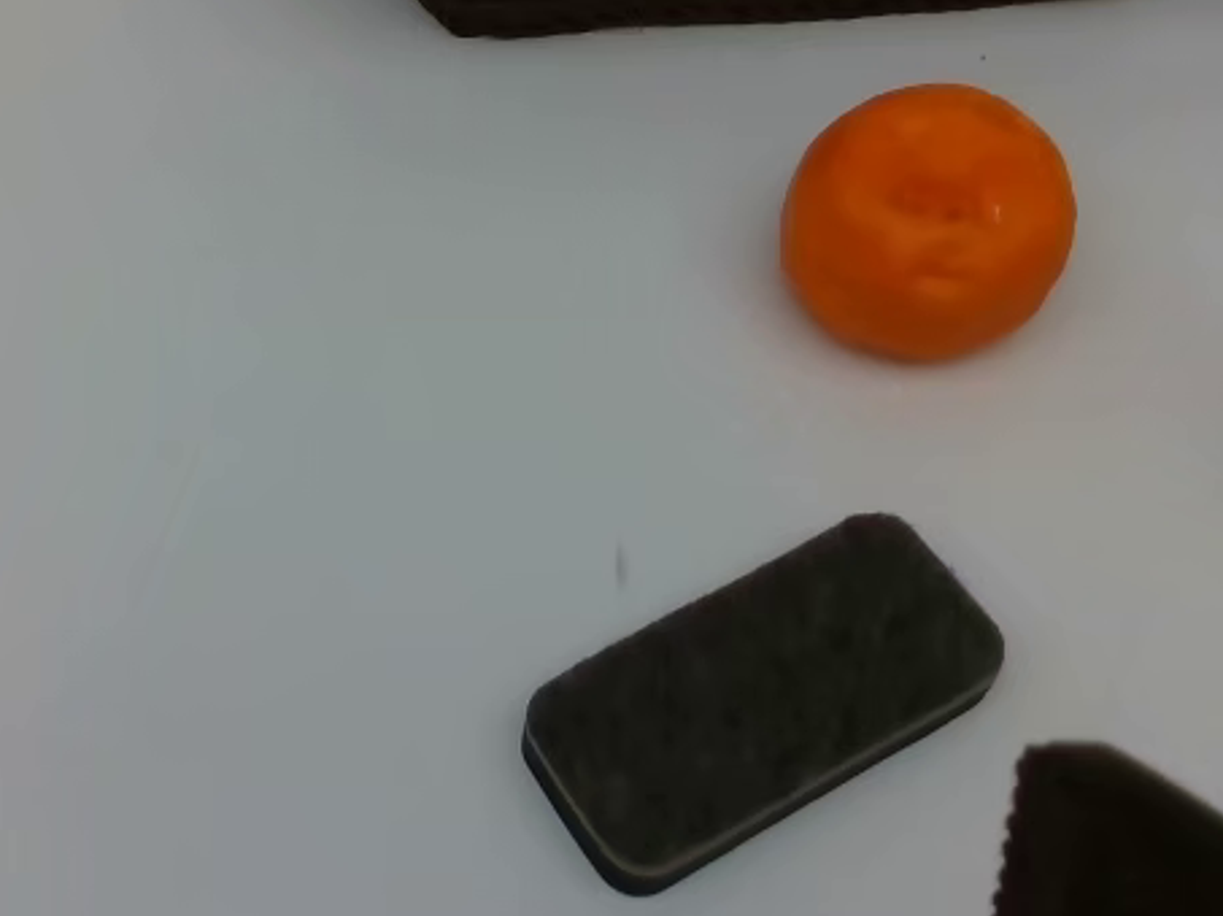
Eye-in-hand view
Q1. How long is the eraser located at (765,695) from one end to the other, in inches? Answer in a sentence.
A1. From one end to the other, the eraser located at (765,695) is roughly 4.5 inches.

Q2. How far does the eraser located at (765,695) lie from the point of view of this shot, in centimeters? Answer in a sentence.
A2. The eraser located at (765,695) sits 37.9 centimeters from the camera.

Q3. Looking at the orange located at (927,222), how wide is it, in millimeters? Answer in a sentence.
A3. The orange located at (927,222) is roughly 74 millimeters across.

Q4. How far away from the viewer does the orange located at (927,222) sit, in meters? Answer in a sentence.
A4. From the viewpoint of this photo, the orange located at (927,222) is 0.420 meters away.

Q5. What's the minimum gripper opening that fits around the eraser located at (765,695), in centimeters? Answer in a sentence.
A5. The breadth of the eraser located at (765,695) is about 5.2 centimeters.

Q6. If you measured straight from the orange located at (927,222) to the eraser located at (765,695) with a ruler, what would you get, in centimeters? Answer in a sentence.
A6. The segment joining the orange located at (927,222) and the eraser located at (765,695) has a length of 13.1 centimeters.

